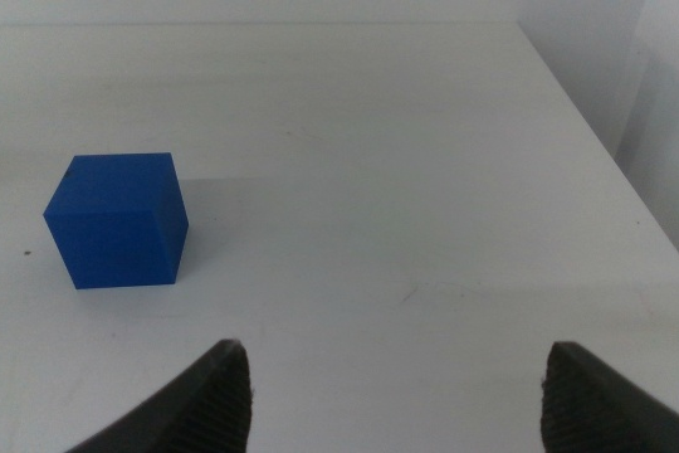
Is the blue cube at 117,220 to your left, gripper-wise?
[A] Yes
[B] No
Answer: [A] Yes
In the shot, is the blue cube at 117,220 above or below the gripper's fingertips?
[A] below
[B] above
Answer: [B] above
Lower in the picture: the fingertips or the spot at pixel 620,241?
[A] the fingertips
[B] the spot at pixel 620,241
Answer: [A] the fingertips
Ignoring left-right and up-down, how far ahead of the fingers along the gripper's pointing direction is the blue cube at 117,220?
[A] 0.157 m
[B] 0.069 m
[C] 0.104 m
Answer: [A] 0.157 m
